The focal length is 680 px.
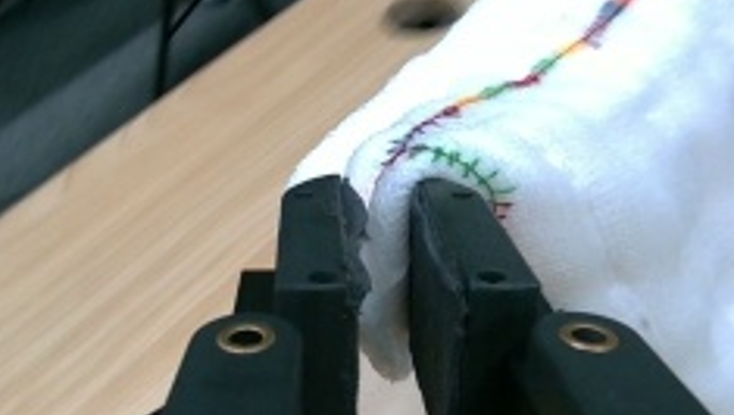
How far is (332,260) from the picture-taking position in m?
0.08

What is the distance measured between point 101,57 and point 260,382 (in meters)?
1.84

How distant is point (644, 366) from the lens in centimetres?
6.9

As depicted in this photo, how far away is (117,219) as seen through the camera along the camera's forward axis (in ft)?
1.15

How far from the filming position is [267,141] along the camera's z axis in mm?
373

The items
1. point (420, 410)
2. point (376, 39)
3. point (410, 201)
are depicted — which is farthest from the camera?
point (376, 39)

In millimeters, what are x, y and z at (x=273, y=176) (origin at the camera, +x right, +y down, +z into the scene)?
(-49, -16, 354)

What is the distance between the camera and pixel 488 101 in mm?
117

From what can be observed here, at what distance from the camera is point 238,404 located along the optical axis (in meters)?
0.06

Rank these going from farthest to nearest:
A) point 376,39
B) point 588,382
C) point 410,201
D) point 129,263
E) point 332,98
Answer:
point 376,39
point 332,98
point 129,263
point 410,201
point 588,382

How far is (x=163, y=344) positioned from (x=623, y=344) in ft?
0.82

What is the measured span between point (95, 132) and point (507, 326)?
1.59 metres

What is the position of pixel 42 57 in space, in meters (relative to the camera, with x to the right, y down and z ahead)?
(-0.861, -0.397, 1.777)

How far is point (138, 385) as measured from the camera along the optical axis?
278mm

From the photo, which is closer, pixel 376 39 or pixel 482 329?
pixel 482 329

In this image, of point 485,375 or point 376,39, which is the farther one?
point 376,39

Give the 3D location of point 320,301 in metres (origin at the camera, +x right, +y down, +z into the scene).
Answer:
(-0.005, 0.011, 0.078)

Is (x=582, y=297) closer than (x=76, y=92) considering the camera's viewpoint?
Yes

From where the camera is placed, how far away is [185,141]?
384mm

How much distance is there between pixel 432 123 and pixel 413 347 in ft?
0.12

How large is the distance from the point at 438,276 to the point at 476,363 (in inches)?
0.48

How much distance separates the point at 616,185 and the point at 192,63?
5.035ft

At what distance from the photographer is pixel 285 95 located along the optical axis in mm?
400
